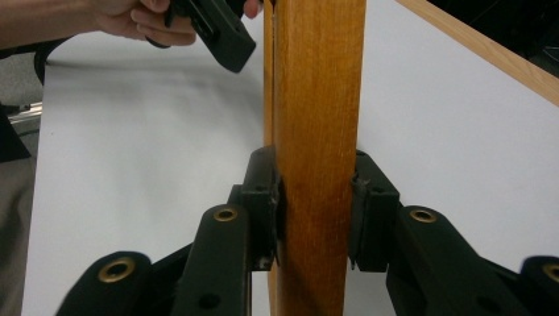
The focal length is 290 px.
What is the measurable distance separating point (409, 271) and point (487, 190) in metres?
0.226

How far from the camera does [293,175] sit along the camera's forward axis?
0.079 meters

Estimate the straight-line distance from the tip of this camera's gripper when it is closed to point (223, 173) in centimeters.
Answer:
14.5

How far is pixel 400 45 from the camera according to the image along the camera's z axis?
0.379 metres

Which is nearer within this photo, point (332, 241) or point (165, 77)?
point (332, 241)

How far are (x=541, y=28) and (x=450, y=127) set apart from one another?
5.835 ft

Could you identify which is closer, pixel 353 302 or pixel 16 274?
pixel 353 302

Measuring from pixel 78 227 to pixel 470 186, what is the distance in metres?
0.314

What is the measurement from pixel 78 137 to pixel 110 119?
3.3cm

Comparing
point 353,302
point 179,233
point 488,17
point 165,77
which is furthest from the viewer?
point 488,17

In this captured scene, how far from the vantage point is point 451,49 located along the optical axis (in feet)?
1.237

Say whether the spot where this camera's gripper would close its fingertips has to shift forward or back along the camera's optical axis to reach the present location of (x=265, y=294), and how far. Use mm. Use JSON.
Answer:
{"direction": "forward", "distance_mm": 74}

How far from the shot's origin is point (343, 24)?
6.9 cm

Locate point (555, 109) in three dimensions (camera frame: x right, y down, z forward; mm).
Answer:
(293, -51, 302)

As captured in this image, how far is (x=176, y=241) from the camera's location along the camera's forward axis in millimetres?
207

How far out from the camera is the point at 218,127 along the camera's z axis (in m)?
0.280

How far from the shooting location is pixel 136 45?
1.215 ft

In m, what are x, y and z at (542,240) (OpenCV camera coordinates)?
(0.196, 0.062, 0.212)

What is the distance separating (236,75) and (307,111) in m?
0.277

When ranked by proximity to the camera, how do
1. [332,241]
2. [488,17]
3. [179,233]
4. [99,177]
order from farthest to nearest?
[488,17], [99,177], [179,233], [332,241]

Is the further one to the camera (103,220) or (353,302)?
(103,220)

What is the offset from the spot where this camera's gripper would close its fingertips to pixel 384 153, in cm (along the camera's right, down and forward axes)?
(8.8, -1.1, 15.0)

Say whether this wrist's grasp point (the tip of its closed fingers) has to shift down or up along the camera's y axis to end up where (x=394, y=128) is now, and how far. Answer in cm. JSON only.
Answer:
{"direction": "up", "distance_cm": 3.6}

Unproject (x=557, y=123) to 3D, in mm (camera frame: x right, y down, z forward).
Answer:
(283, -35, 290)

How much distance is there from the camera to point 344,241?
8.3 centimetres

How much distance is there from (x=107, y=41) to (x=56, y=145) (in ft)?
0.600

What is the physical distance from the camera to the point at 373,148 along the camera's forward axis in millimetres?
266
